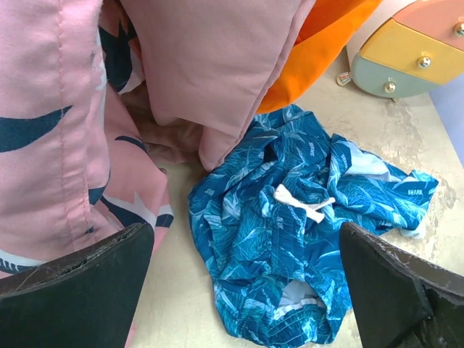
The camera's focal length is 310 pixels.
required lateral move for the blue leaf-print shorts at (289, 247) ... right
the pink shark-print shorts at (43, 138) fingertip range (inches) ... 3.5
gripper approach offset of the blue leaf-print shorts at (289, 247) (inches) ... 4.4
